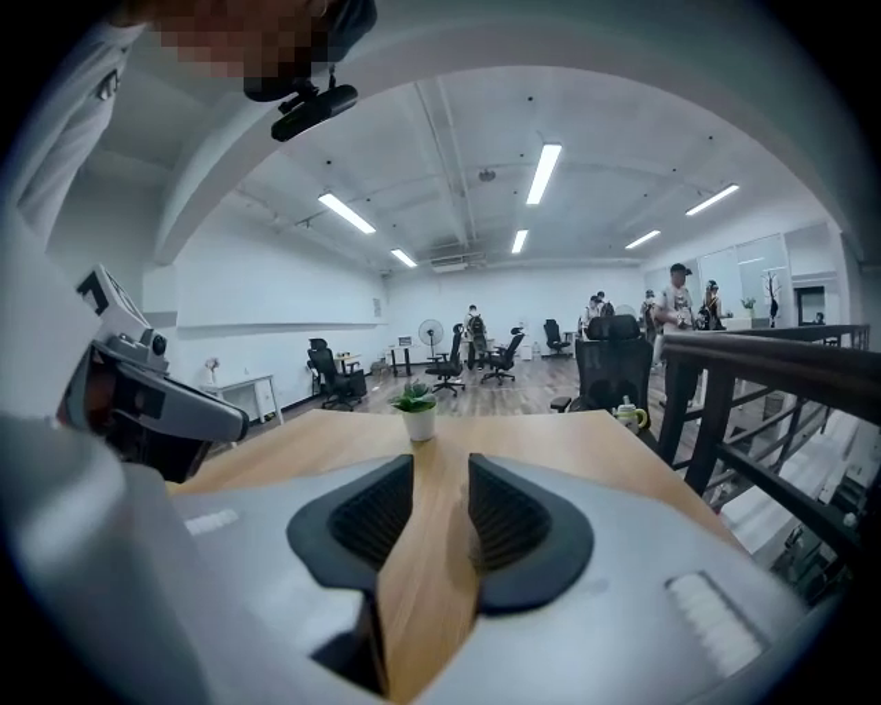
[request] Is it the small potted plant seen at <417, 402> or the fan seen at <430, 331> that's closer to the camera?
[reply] That's the small potted plant.
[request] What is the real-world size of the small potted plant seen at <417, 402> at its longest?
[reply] It's 0.16m long.
